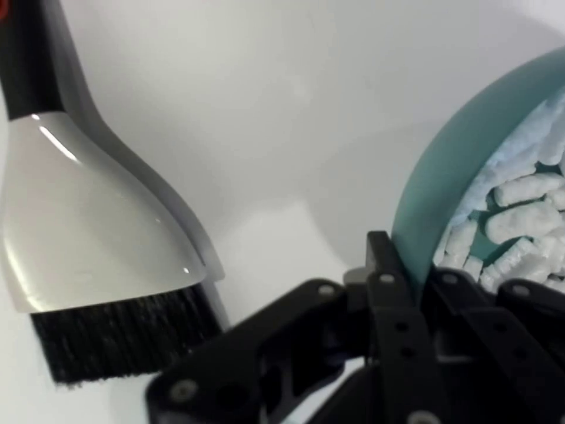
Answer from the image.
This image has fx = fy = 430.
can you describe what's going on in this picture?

a black gripper is at the rim of a teal bowl holding small white chunky pieces. a brush with a white body and black bristles lies to the left. both are on a plain white surface.

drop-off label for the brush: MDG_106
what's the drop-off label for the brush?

MDG_106

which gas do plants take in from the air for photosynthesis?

carbon dioxide

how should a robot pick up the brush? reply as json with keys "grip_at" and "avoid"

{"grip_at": "the dark handle", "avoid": "squashing the bristles"}

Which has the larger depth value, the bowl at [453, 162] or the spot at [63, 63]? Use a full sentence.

Of the pair the bowl at [453, 162] and the spot at [63, 63], the one farther out is the spot at [63, 63].

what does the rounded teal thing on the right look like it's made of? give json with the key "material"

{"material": "probably plastic"}

